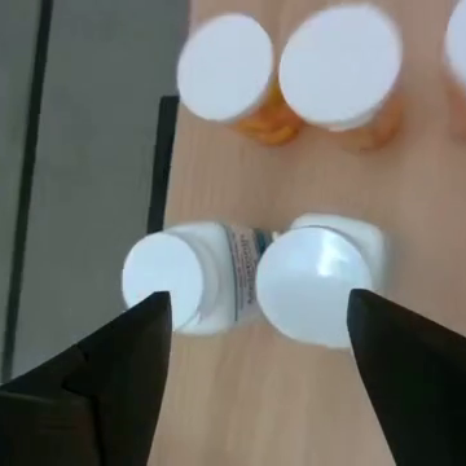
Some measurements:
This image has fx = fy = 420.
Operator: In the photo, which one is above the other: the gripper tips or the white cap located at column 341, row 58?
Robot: the white cap located at column 341, row 58
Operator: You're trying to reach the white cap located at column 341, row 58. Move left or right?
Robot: right
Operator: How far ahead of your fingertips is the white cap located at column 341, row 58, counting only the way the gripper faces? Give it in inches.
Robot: 3 inches
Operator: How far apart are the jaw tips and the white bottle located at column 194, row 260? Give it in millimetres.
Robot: 58 millimetres
